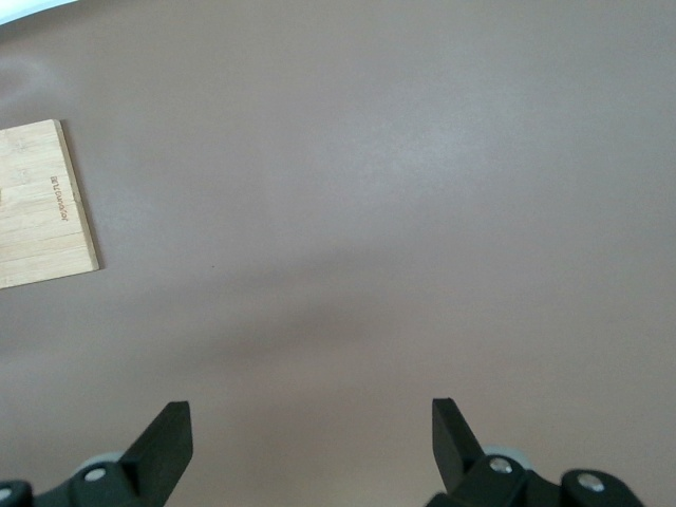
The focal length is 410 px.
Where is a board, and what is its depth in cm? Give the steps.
Location: (45, 238)
Endpoints: (19, 127), (49, 279)
Size in the image = √((49 − 19)² + (279 − 127)²) = 155 px
Real size ≈ 23.7 cm
Distance = focal length × real size / size in the image = 410 × 23.7 / 155 = 62.7 cm
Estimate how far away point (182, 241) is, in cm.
64.1
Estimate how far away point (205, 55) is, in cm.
60.0
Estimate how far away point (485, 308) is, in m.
0.627
